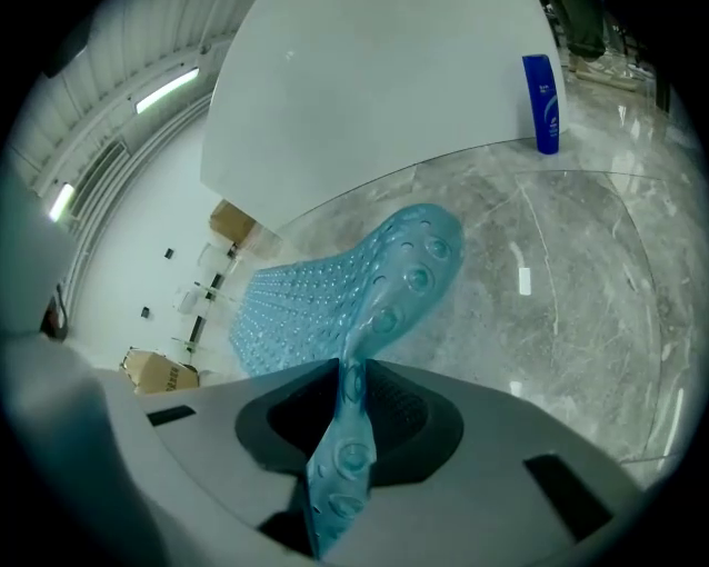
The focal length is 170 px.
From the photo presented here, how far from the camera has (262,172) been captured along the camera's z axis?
1.839 ft

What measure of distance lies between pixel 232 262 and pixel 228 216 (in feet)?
2.598

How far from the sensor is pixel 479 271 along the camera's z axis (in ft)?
0.647

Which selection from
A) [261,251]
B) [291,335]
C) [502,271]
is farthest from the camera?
[261,251]

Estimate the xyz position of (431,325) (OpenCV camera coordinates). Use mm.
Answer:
(106, 57, 215)

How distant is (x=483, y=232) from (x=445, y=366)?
19.9 centimetres

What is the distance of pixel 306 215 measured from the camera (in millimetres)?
738

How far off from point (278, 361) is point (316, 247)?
13.95 inches

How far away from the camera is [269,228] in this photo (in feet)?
3.373

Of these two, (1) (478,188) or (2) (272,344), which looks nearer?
(1) (478,188)

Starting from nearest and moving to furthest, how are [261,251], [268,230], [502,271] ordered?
[502,271], [261,251], [268,230]

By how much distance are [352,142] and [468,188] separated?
0.330m

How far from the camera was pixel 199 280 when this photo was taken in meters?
2.548

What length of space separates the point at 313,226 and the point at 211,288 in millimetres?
3253

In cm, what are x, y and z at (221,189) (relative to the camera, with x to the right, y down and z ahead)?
(-76.1, -53.7, 73.0)

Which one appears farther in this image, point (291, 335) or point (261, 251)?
point (261, 251)

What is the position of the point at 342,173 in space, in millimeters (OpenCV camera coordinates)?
(-38, -361, 492)

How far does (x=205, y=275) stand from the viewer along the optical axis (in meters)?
2.617

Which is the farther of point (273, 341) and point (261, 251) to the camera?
point (261, 251)

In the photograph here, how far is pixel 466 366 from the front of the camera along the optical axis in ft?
0.547

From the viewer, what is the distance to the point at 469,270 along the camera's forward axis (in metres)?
0.207

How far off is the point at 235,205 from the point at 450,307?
1.219 metres

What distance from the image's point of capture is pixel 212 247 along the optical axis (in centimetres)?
218.0
